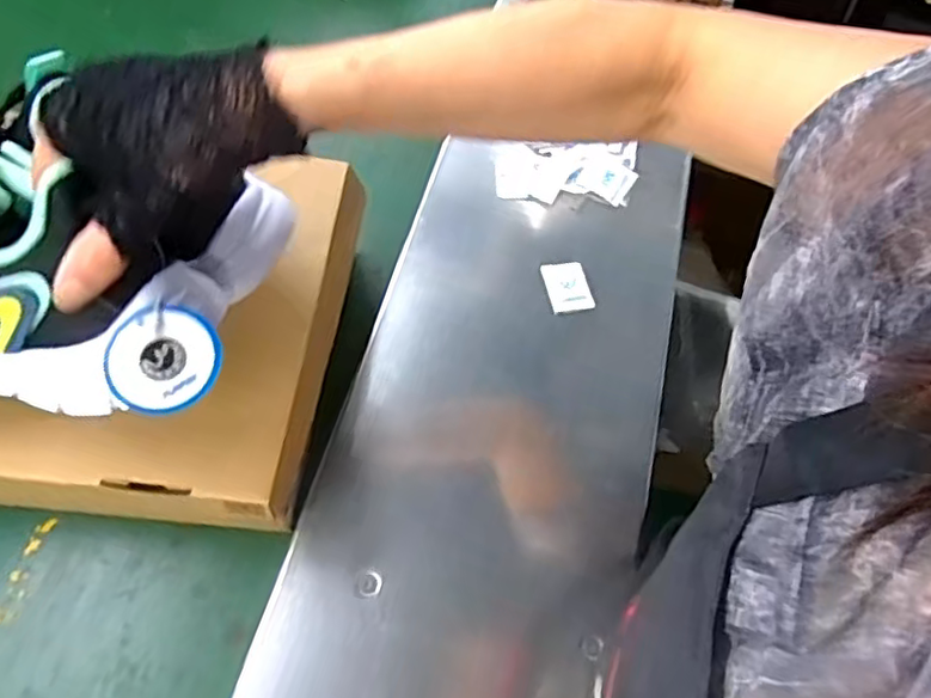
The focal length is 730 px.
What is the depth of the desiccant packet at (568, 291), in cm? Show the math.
Edges: (560, 263), (575, 313)
True size: about 4.4 cm
Size in pixels = sqrt((575 - 560)^2 + (313 - 263)^2) = 52 px
Depth = focal length * true size / size in pixels = 730 * 4.4 / 52 = 61.8 cm
